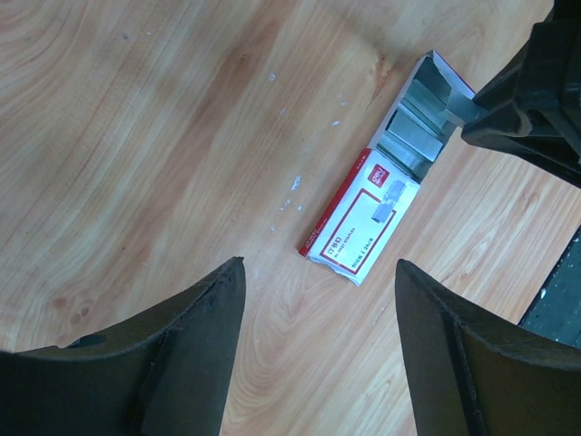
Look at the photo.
<question>In this picture, how far from the camera is pixel (x=46, y=270) (centimetres)?</question>
<answer>18.5 cm.</answer>
<question>What's the depth to pixel (x=354, y=386) (centimetres)?</question>
<answer>25.2 cm.</answer>
<question>Are the camera and pixel (x=121, y=211) separated by more than 9.4 cm?</question>
<answer>Yes.</answer>
<question>What's the range from the camera to pixel (x=448, y=150) (centimetres)?</question>
<answer>23.0 cm.</answer>
